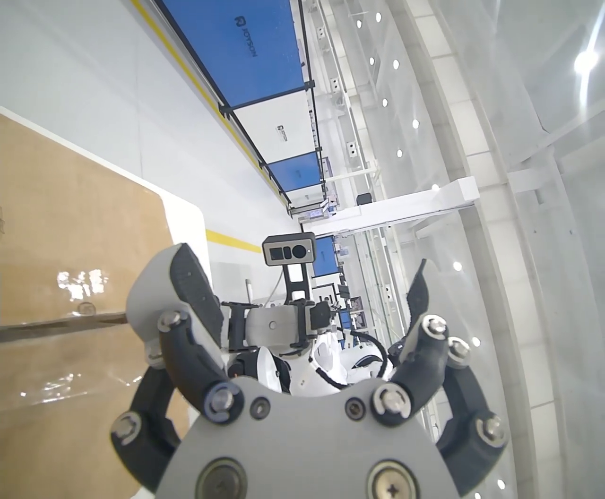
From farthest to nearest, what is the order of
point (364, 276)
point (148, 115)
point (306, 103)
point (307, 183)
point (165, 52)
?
point (364, 276), point (307, 183), point (306, 103), point (165, 52), point (148, 115)

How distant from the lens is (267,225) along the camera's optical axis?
3798 millimetres

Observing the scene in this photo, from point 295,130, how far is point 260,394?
12.242ft

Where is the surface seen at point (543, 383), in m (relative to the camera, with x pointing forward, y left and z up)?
(3.959, -4.633, -2.653)

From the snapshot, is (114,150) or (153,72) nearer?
(114,150)

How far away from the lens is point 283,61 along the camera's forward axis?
2230 mm

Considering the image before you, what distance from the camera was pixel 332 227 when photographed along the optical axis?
6774 millimetres

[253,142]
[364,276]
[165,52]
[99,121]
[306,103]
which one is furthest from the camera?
[364,276]

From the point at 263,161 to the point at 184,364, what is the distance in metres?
4.33

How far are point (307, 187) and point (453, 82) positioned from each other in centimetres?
424.6

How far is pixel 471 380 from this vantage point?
0.235ft

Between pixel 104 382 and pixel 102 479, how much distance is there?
2.22 inches

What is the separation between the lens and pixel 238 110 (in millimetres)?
2756

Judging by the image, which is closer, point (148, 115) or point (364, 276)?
point (148, 115)

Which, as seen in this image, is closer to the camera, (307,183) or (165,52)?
(165,52)

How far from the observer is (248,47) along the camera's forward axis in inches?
79.69

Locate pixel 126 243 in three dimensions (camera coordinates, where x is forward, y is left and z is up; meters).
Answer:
(0.170, 0.142, 0.005)

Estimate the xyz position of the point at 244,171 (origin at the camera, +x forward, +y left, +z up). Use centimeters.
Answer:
(312.5, 88.4, 109.6)

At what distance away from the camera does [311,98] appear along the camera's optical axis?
9.092 ft

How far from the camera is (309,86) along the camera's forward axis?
258.2cm

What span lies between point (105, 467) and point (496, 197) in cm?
613.6

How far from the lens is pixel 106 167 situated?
6.66 inches

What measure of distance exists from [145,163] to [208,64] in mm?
1538
